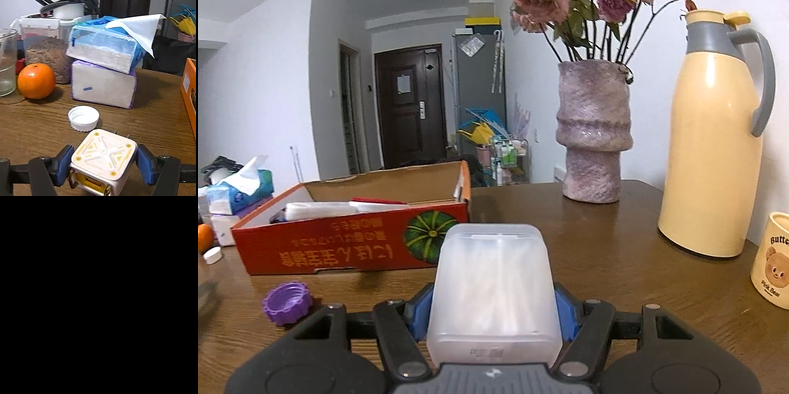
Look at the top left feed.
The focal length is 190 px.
Question: How far should the jaws open to grab the white bottle cap located at (84, 118) in millimetres? Roughly is fine. Number only.
Answer: 42

Question: how far away is the white bottle cap located at (84, 118) from the camera in this shot
Report lengths in millimetres. Roughly is fine. Number only.
Answer: 257

